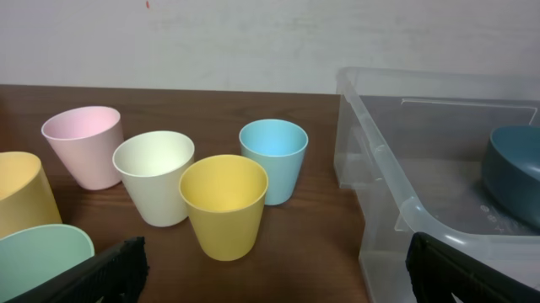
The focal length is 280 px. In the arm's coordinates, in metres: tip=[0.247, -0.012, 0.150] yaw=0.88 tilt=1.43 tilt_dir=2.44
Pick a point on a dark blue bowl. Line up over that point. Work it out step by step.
Dark blue bowl: pixel (510, 163)
Going straight down, the gripper lands: below the picture
Error right in the picture ≈ 0.272 m
Error up in the picture ≈ 0.182 m
Picture right, in the arm's axes = (cos(yaw), sin(yaw)) = (cos(0.88), sin(0.88)) = (0.637, 0.771)
Picture up, in the arm's axes = (-sin(yaw), cos(yaw)) = (-0.771, 0.637)
Move = error right · picture right + error up · picture up = 0.272 · (0.637, 0.771) + 0.182 · (-0.771, 0.637) = (0.033, 0.326) m
New position = tip + move = (0.247, -0.012) + (0.033, 0.326) = (0.280, 0.314) m
Distance to move = √(0.033² + 0.326²) = 0.328 m
Lined up before the move (within 0.02 m)? 0.328 ≥ 0.02, so no
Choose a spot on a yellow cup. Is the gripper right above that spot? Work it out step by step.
Yellow cup: pixel (224, 182)
Going straight down, the gripper lands: below the picture
Error right in the picture ≈ -0.040 m
Error up in the picture ≈ 0.154 m
Picture right, in the arm's axes = (cos(yaw), sin(yaw)) = (cos(0.88), sin(0.88)) = (0.637, 0.771)
Picture up, in the arm's axes = (-sin(yaw), cos(yaw)) = (-0.771, 0.637)
Move = error right · picture right + error up · picture up = -0.040 · (0.637, 0.771) + 0.154 · (-0.771, 0.637) = (-0.144, 0.067) m
New position = tip + move = (0.247, -0.012) + (-0.144, 0.067) = (0.103, 0.055) m
Distance to move = √((-0.144)² + 0.067²) = 0.159 m
Lined up (within 0.02 m)? 0.159 ≥ 0.02, so no
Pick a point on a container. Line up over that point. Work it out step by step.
Container: pixel (420, 117)
Going straight down, the gripper lands: below the picture
Error right in the picture ≈ 0.211 m
Error up in the picture ≈ 0.278 m
Picture right, in the arm's axes = (cos(yaw), sin(yaw)) = (cos(0.88), sin(0.88)) = (0.637, 0.771)
Picture up, in the arm's axes = (-sin(yaw), cos(yaw)) = (-0.771, 0.637)
Move = error right · picture right + error up · picture up = 0.211 · (0.637, 0.771) + 0.278 · (-0.771, 0.637) = (-0.080, 0.340) m
New position = tip + move = (0.247, -0.012) + (-0.080, 0.340) = (0.167, 0.328) m
Distance to move = √((-0.080)² + 0.340²) = 0.349 m
Lined up before the move (within 0.02 m)? 0.349 ≥ 0.02, so no
